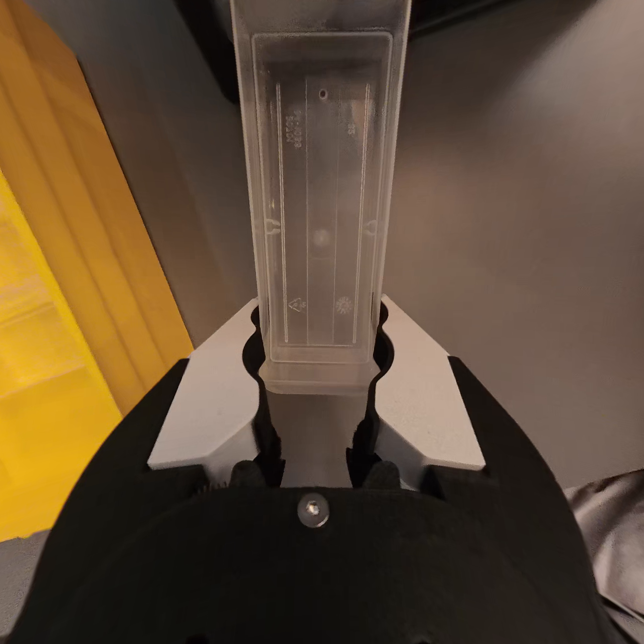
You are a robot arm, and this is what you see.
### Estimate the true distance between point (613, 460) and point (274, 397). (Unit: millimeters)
~294 millimeters

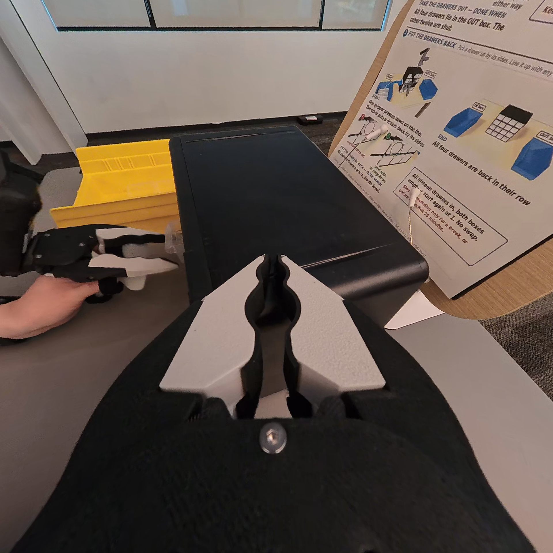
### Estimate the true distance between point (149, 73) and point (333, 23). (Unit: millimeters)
~1864 millimeters

